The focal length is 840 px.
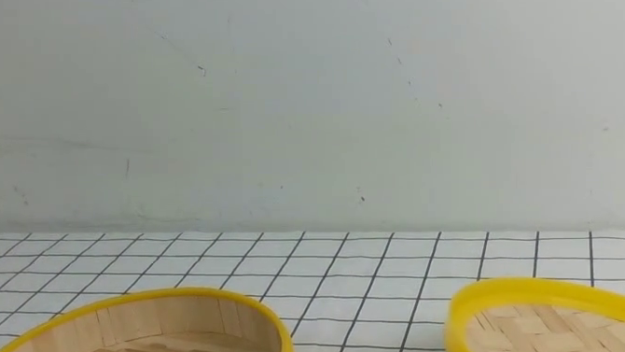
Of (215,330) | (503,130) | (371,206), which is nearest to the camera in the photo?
(215,330)

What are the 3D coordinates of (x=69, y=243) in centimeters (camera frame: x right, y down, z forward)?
(-28.0, 7.8, 97.7)

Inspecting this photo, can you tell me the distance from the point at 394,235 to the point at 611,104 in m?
0.248

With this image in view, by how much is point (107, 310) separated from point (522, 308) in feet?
1.049

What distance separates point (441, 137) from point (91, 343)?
38.8 centimetres

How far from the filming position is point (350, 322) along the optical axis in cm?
72.2

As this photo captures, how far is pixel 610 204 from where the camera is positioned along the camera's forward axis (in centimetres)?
81.5

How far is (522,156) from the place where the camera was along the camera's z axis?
2.695ft

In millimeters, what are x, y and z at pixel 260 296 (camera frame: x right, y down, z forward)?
(-49, 113, 790)

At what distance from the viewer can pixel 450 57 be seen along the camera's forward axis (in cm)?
80.3

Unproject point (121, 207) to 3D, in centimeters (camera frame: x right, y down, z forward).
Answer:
(-22.1, 3.7, 98.1)

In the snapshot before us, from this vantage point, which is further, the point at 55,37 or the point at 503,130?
the point at 55,37

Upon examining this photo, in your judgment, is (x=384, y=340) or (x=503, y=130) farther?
(x=503, y=130)

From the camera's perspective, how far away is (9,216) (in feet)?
3.389

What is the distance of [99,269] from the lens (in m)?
0.894

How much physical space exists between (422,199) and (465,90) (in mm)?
125

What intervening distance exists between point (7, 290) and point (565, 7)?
2.004ft

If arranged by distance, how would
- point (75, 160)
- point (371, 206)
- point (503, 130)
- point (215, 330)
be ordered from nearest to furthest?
point (215, 330), point (503, 130), point (371, 206), point (75, 160)

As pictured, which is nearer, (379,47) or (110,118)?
(379,47)

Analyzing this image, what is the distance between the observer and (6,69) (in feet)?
3.112

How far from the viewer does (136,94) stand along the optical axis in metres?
0.916

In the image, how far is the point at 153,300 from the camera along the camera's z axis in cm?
67.1

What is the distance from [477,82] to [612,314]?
0.884 feet
